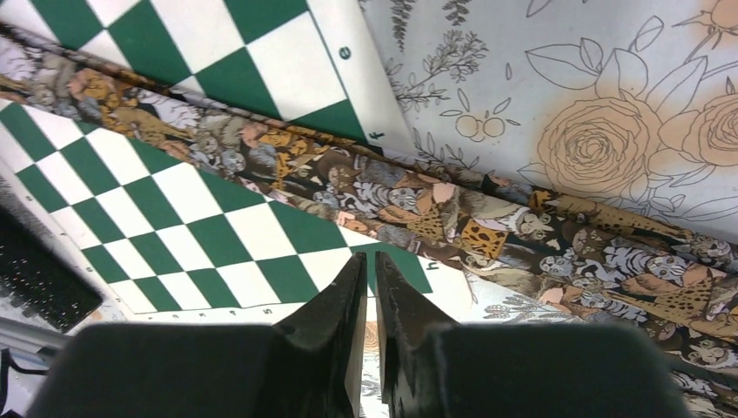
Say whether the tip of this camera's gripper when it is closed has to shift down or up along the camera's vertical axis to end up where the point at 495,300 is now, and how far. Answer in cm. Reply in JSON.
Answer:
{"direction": "down", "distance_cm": 2.7}

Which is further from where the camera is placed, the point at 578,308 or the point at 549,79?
the point at 578,308

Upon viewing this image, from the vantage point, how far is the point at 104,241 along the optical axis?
298mm

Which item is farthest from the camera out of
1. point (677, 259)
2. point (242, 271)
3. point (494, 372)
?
point (242, 271)

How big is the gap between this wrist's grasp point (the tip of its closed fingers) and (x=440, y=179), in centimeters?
4.4

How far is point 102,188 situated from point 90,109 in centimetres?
8.5

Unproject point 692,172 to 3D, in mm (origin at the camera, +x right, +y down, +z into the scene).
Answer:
(115, -15, 134)

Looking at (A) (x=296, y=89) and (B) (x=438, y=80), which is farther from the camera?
(A) (x=296, y=89)

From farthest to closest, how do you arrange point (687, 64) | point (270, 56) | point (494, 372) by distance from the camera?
point (270, 56) → point (687, 64) → point (494, 372)

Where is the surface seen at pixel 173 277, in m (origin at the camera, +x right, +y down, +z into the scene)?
(-0.154, 0.050, 0.290)

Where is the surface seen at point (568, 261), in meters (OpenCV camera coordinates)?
(0.080, 0.020, 0.153)

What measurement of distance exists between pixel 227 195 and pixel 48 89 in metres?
0.11

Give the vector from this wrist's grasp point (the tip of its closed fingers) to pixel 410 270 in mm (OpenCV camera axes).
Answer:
(21, 12, 54)

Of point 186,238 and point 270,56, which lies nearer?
point 270,56

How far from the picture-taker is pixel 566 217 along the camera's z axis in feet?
0.50

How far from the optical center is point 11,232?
1.074 ft

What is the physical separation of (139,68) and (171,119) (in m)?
0.04

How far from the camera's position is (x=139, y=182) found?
242 mm

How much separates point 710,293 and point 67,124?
34.8 cm

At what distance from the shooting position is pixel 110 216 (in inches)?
10.85

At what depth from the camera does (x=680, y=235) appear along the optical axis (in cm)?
14.0

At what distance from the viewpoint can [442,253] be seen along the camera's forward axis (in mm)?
175

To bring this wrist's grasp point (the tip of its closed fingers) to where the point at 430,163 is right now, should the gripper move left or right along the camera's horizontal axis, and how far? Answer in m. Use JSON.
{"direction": "right", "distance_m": 0.026}

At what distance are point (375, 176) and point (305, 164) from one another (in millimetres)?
34

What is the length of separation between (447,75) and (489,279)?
0.10 m

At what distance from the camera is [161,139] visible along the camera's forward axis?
0.19 metres

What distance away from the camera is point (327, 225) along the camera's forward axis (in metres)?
0.21
